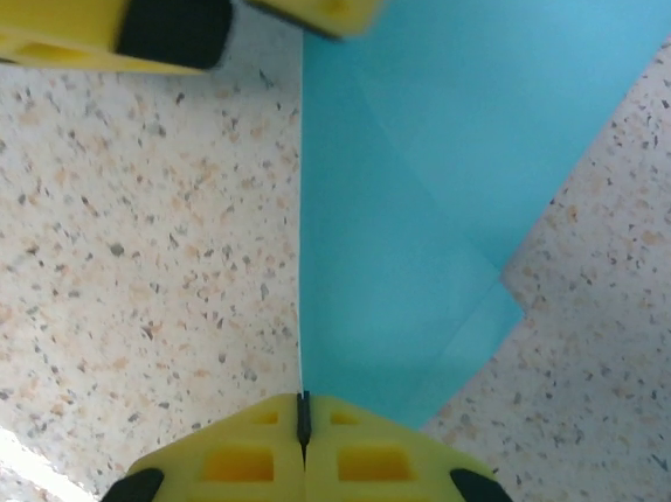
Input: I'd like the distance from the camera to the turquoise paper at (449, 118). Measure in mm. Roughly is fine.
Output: The depth is 139mm.
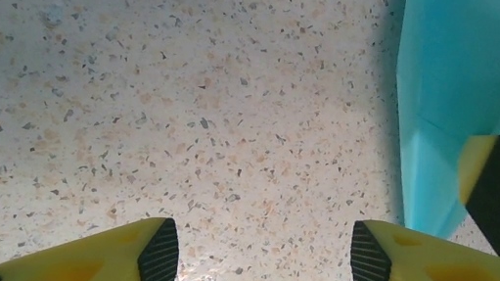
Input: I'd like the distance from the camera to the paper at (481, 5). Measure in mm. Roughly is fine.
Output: The depth is 218mm.
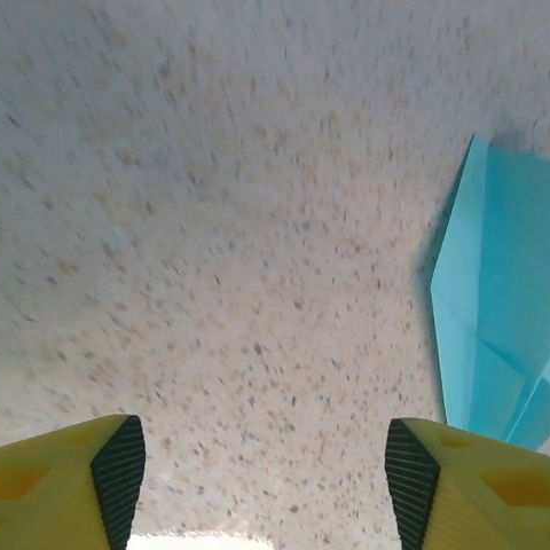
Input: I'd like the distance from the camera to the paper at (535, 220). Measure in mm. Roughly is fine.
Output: The depth is 220mm.
